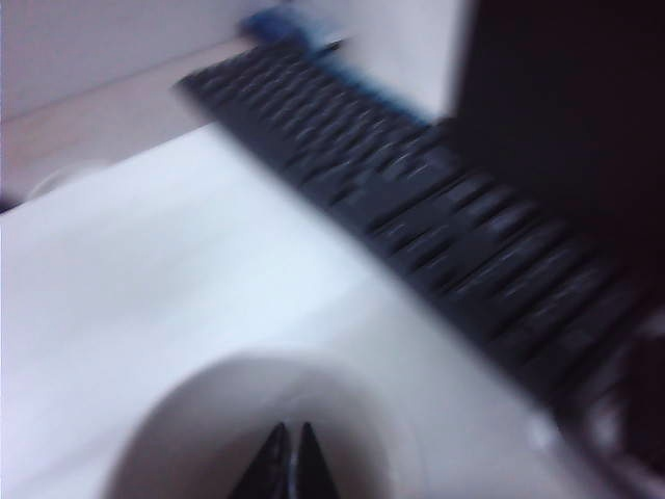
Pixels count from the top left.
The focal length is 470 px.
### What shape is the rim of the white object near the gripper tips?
Its rim is round.

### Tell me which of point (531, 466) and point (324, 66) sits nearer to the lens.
Point (531, 466).

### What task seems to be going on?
Possibly reaching for the round white object.

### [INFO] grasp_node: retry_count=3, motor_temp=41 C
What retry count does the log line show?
The log line shows a retry count of 3.

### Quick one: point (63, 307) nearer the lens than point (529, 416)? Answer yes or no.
No.

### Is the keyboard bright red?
No, it's black.

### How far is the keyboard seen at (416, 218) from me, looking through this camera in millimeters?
324 millimeters.

